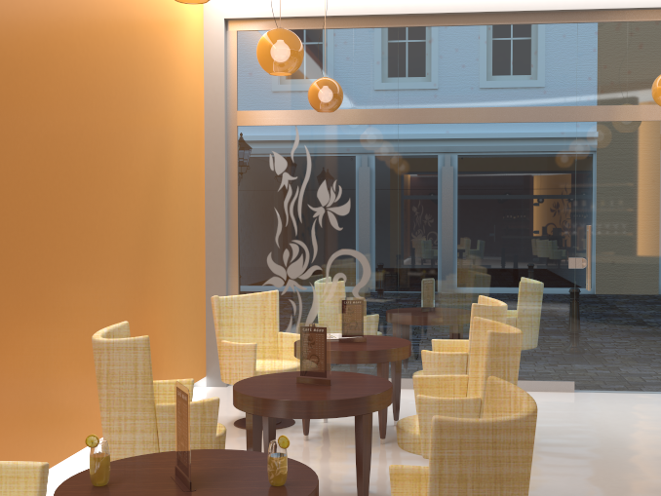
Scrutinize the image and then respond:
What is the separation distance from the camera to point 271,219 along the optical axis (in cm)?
830

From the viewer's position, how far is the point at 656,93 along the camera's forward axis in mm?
6771

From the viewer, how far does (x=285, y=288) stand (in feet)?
27.2

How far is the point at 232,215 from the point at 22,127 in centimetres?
353

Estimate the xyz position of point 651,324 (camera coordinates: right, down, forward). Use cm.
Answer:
(295, 71, 779)

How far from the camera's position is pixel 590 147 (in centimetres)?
784

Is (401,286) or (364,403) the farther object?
(401,286)

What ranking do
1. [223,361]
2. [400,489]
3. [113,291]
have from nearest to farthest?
[400,489], [113,291], [223,361]

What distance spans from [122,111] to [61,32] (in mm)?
1001

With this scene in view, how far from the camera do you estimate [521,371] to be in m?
7.98

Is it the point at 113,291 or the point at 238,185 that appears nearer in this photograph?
the point at 113,291

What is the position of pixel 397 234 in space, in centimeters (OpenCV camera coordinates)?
(63, -13, 812)

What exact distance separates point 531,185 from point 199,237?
3.13 metres

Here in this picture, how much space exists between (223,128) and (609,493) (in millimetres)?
4962

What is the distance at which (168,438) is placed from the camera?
169 inches

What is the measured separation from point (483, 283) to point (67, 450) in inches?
161

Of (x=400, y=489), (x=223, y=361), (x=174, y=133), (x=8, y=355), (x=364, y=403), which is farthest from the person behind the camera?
(x=174, y=133)

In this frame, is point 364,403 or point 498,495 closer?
point 498,495

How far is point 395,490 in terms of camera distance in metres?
3.10

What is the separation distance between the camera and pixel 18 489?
323 cm

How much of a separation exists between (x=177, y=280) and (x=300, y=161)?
1669 millimetres

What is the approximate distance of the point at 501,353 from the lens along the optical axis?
436 cm

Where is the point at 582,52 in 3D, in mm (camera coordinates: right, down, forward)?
(2305, -1792, 7825)
